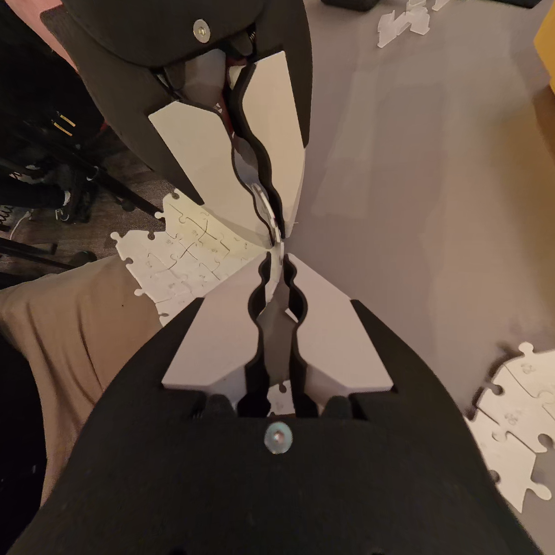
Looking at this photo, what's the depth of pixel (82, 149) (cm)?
147.7 cm
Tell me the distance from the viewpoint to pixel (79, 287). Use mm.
303 mm
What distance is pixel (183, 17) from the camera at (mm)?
80 mm
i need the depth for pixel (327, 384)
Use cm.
6.6 cm
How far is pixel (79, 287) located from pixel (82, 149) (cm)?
173.9 cm
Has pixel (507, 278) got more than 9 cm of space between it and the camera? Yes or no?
yes
